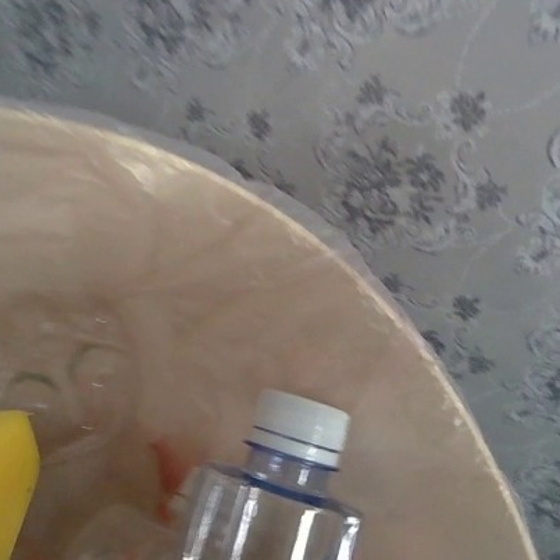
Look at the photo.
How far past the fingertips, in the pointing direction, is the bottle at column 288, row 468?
Something like 5.5 cm.
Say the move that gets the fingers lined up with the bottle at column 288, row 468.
That's 0.4 cm left and 7.3 cm down.
